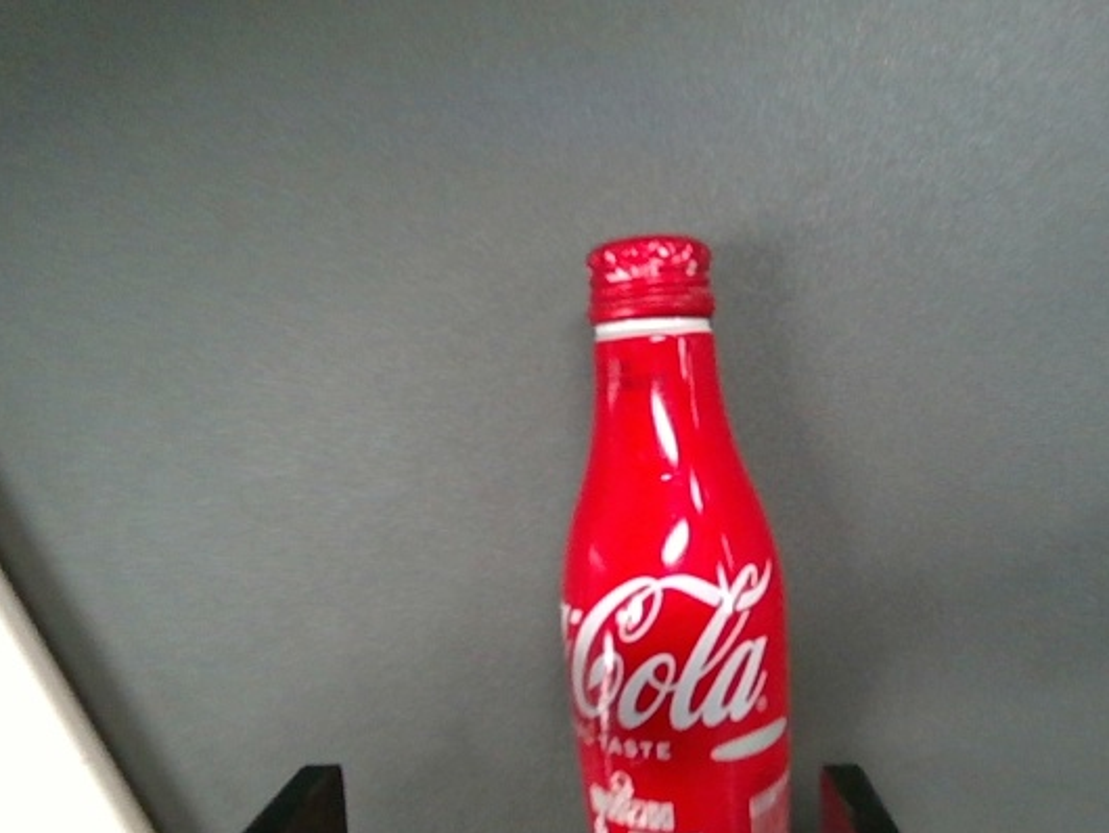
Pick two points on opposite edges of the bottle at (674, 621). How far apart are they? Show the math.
True size ≈ 4.5 cm
Opposite edges: (563, 628), (785, 616)
Apparent size = √((785 - 563)² + (628 - 616)²) = 222 px
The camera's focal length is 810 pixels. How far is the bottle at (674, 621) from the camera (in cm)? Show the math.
Distance = focal length · true size / apparent size = 810 · 4.5 / 222 = 16.4 cm
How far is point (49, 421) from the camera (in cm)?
23.2
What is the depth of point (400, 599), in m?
0.225
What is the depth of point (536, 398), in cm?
21.4
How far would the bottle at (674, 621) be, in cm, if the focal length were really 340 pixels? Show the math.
Distance = focal length · true size / apparent size = 340 · 4.5 / 222 = 6.9 cm
